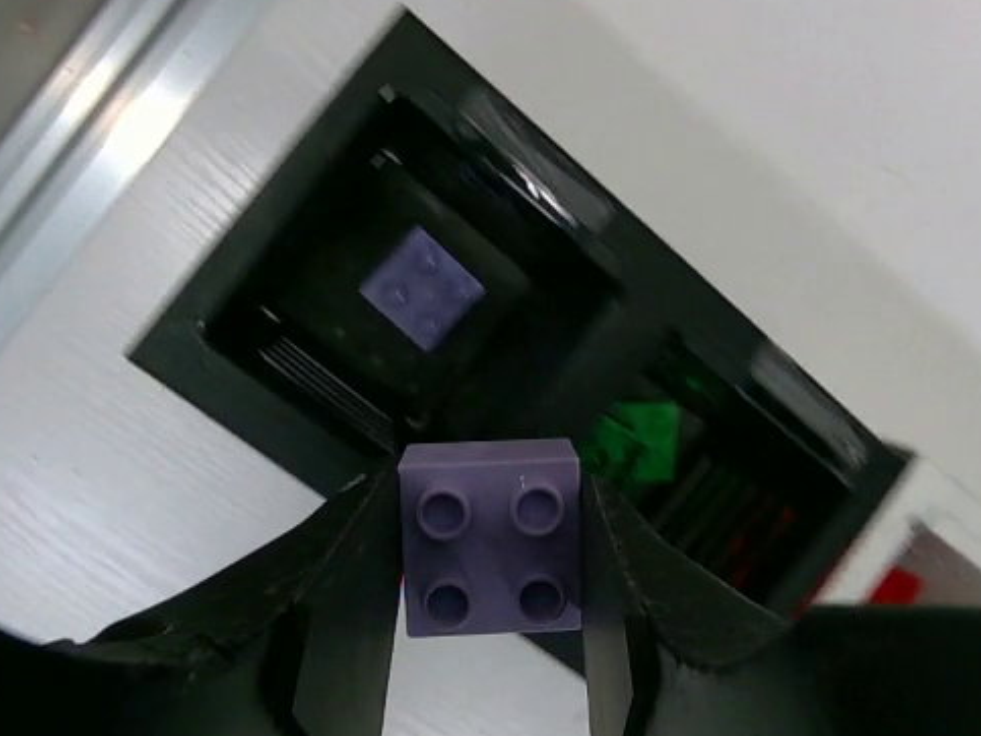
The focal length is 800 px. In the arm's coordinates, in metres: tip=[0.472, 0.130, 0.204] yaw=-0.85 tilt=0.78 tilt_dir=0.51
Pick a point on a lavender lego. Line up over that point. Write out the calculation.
Lavender lego: at (488, 545)
Where the gripper would land: (491, 488)
Offset right in the picture ≈ -0.002 m
Offset up in the picture ≈ -0.009 m
Picture right, in the arm's axes = (cos(yaw), sin(yaw)) = (cos(-0.85), sin(-0.85)) = (0.660, -0.751)
Picture up, in the arm's axes = (-sin(yaw), cos(yaw)) = (0.751, 0.660)
Move = offset right × picture right + offset up × picture up = -0.002 × (0.660, -0.751) + (-0.009) × (0.751, 0.660) = (-0.008, -0.004) m
Target = tip + move = (0.472, 0.130) + (-0.008, -0.004) = (0.464, 0.126) m
Distance to move = √((-0.008)² + (-0.004)²) = 0.009 m
Already lined up (within 0.02 m)? 0.009 < 0.02, so yes
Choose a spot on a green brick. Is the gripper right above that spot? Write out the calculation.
Green brick: at (636, 446)
Where the gripper would land: (491, 488)
Offset right in the picture ≈ 0.082 m
Offset up in the picture ≈ -0.022 m (as if seen from straight overhead; perspective puts the point's pixel above the landing spot)
Picture right, in the arm's axes = (cos(yaw), sin(yaw)) = (cos(-0.85), sin(-0.85)) = (0.660, -0.751)
Picture up, in the arm's axes = (-sin(yaw), cos(yaw)) = (0.751, 0.660)
Move = offset right × picture right + offset up × picture up = 0.082 × (0.660, -0.751) + (-0.022) × (0.751, 0.660) = (0.038, -0.076) m
Target = tip + move = (0.472, 0.130) + (0.038, -0.076) = (0.510, 0.054) m
Distance to move = √(0.038² + (-0.076)²) = 0.085 m
Lined up (within 0.02 m)? 0.085 ≥ 0.02, so no
